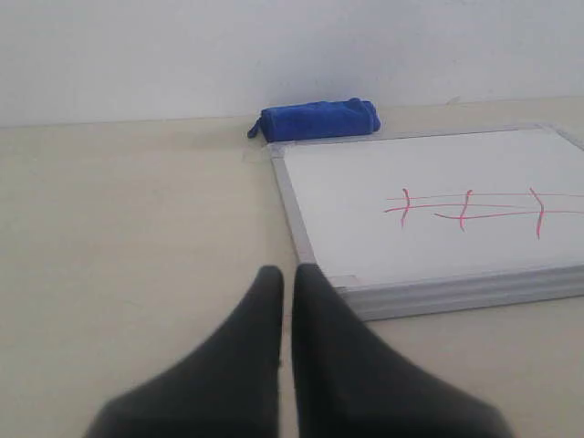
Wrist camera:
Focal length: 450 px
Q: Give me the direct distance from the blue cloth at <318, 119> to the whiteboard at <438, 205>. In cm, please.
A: 20.1 cm.
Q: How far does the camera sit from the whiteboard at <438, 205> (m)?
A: 0.472 m.
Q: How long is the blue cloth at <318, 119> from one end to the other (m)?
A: 0.172 m.
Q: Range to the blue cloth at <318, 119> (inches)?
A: 23.3 in.
